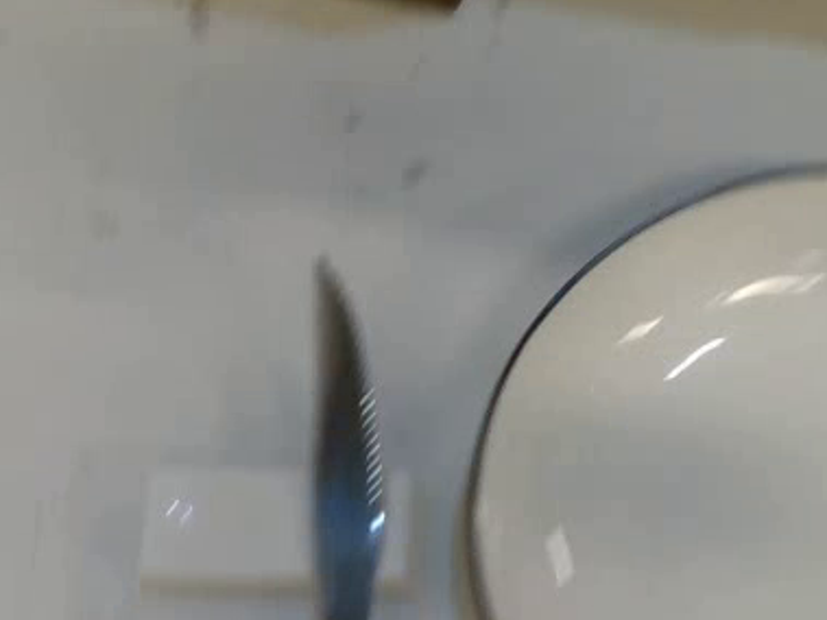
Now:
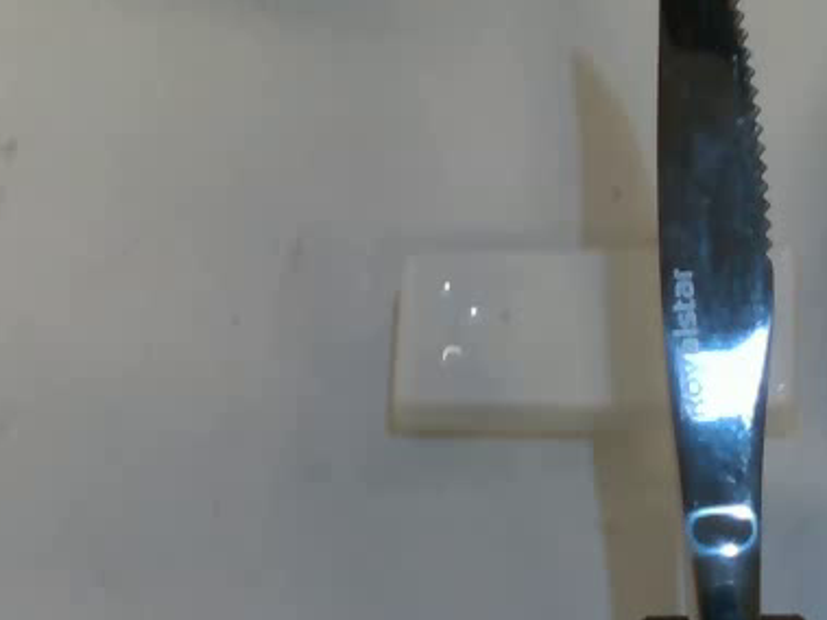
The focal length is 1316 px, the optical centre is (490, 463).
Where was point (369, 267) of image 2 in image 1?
[135, 472]
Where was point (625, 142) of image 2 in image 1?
[319, 388]
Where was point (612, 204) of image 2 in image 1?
[306, 431]
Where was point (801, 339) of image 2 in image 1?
[427, 530]
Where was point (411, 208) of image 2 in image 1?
[167, 431]
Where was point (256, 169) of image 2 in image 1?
[61, 400]
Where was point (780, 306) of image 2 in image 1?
[396, 513]
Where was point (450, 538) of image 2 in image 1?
out of view
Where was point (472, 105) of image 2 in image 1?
[216, 358]
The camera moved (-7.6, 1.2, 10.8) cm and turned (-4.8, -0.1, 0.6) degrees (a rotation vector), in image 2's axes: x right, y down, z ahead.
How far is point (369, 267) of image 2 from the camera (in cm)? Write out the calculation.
Match in image 1: (135, 472)
Lens distortion: small
With the camera's turn undone = (135, 472) rotated by (4.8, 0.1, -0.6) degrees = (136, 365)
Shift in x = 136 − 369 = -233 px
Pixels from centre = 136 − 490 = -354 px
Depth = (focal length × move right − pixels from centre × move ahead) / shift = (1316 × (-7.6) − (-354) × 10.8) / (-233) = (-10001.6 − (-3823.2)) / (-233) = -6178.4 / (-233) = 26.5 cm
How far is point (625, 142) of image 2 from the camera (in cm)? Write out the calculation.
Match in image 1: (319, 388)
Lens distortion: small
With the camera's turn undone = (319, 388) rotated by (4.8, 0.1, -0.6) degrees = (319, 278)
Shift in x = 319 − 625 = -306 px
Pixels from centre = 319 − 490 = -171 px
Depth = (focal length × move right − pixels from centre × move ahead) / shift = (1316 × (-7.6) − (-171) × 10.8) / (-306) = (-10001.6 − (-1846.8)) / (-306) = -8154.8 / (-306) = 26.6 cm
